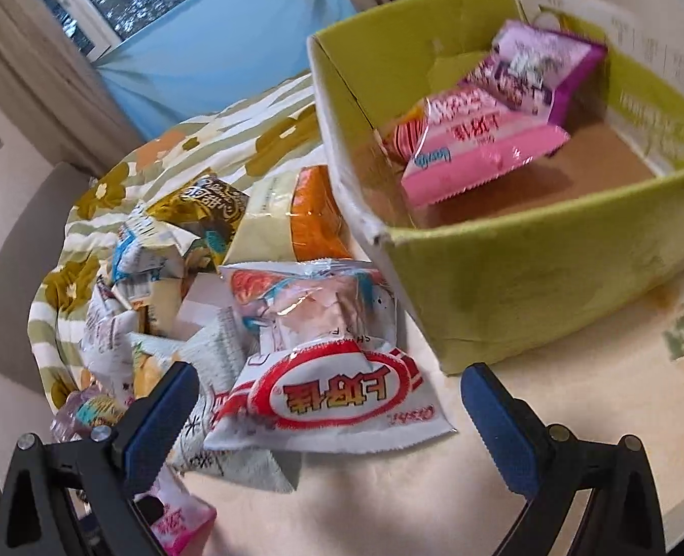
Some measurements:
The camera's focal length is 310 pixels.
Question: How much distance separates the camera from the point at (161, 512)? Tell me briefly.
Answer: Estimated at 12.5 cm.

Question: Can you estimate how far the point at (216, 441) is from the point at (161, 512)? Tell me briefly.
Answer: Estimated: 8.7 cm.

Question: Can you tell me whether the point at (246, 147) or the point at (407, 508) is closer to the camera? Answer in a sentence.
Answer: The point at (407, 508) is in front.

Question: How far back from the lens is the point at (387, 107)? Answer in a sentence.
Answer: The depth is 30.0 cm.

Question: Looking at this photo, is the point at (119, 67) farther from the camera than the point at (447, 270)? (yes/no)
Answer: Yes.

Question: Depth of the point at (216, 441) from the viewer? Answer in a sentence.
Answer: The camera is 11.8 cm from the point at (216, 441).

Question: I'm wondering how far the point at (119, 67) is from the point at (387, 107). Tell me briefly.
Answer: Best guess: 158.4 cm.

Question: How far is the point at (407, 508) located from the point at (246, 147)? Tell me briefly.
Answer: About 91.4 cm apart.

